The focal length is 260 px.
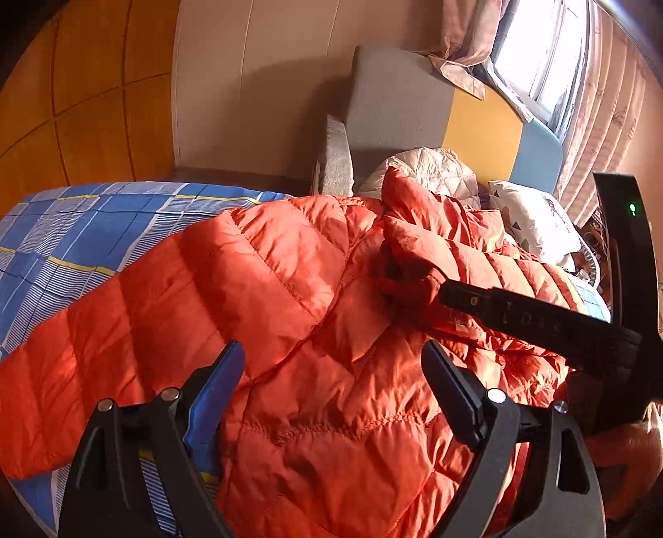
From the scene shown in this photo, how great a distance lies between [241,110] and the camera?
1.011m

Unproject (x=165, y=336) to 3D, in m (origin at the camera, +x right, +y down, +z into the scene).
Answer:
(-0.109, 0.039, 0.140)

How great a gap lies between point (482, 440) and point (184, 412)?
0.089 meters

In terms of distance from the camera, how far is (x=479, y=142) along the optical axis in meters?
0.781

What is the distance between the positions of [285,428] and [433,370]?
0.319 feet

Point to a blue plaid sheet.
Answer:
[83, 232]

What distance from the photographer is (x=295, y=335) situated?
17.2 centimetres

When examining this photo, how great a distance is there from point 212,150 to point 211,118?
0.631 feet

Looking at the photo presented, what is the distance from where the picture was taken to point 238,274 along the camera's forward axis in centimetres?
18.3

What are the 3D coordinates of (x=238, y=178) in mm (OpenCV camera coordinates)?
(-501, -533, 1262)

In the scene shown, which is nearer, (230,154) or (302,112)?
(302,112)

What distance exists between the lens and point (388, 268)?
0.231 meters

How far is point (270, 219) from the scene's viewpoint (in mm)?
243

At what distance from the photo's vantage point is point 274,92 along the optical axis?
0.946 metres

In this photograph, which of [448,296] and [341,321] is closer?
[448,296]

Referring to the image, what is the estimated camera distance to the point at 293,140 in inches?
44.39

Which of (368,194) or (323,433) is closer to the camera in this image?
(323,433)

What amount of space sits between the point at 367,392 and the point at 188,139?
1.509 m
